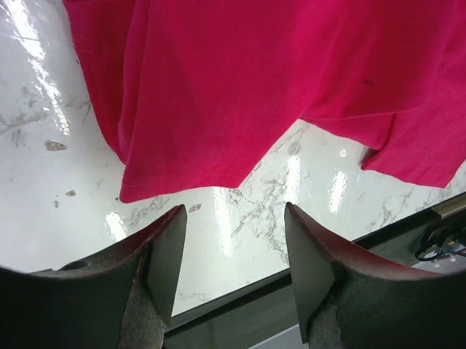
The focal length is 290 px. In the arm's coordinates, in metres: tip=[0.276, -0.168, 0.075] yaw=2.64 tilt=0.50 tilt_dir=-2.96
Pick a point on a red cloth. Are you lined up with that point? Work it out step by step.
Red cloth: at (198, 83)
Going straight down, the gripper lands at: (209, 173)
Error right in the picture ≈ -0.004 m
Error up in the picture ≈ 0.058 m
Picture right, in the arm's axes = (cos(yaw), sin(yaw)) = (cos(2.64), sin(2.64)) = (-0.877, 0.481)
Picture up, in the arm's axes = (-sin(yaw), cos(yaw)) = (-0.481, -0.877)
Move = error right × picture right + error up × picture up = -0.004 × (-0.877, 0.481) + 0.058 × (-0.481, -0.877) = (-0.024, -0.053) m
Target = tip + move = (0.276, -0.168) + (-0.024, -0.053) = (0.252, -0.221) m
Length of the move = √((-0.024)² + (-0.053)²) = 0.058 m
Lined up (within 0.02 m)? 0.058 ≥ 0.02, so no
